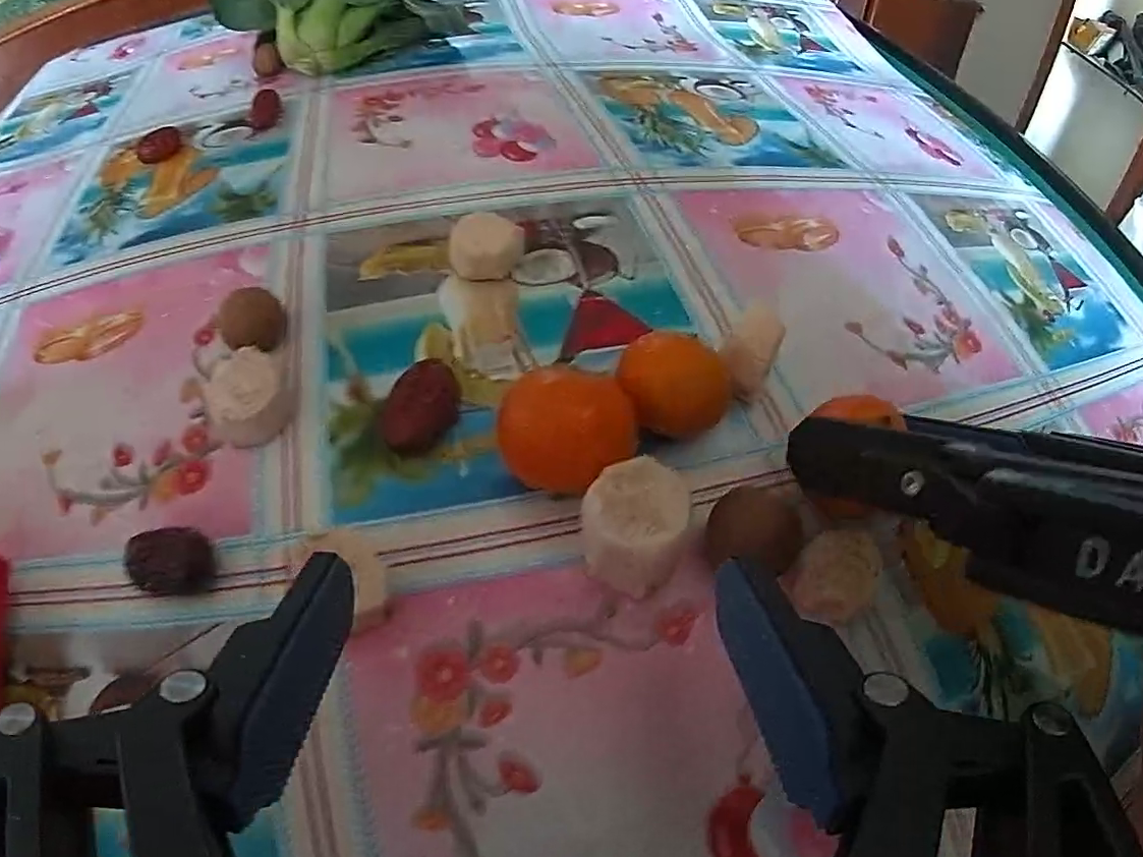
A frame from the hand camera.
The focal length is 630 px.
Suppose the brown round fruit at 252,318 and the orange at 564,427 swapped spots. In the image, which side of the orange at 564,427 would the brown round fruit at 252,318 then be on: right or left?
(A) left
(B) right
B

Which way, right or left, should the view swing so the shot moves off the brown round fruit at 252,318 and onto the orange at 564,427?
(A) left
(B) right
B

